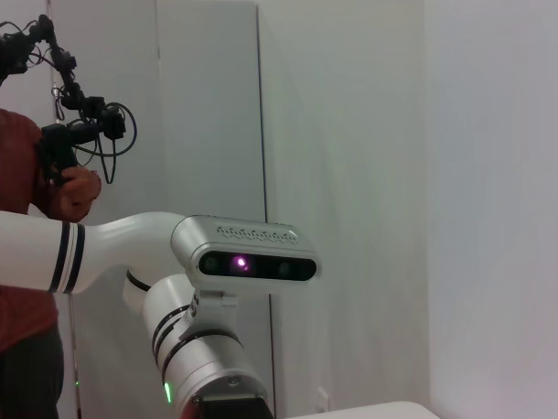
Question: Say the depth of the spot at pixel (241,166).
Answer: approximately 2.09 m

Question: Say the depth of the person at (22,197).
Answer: approximately 1.27 m

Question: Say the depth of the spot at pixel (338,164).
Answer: approximately 1.55 m

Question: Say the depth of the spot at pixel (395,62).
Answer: approximately 1.25 m

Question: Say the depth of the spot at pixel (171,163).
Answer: approximately 2.04 m

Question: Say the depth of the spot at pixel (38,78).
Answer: approximately 1.88 m

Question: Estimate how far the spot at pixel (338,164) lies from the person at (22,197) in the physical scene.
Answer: approximately 0.80 m

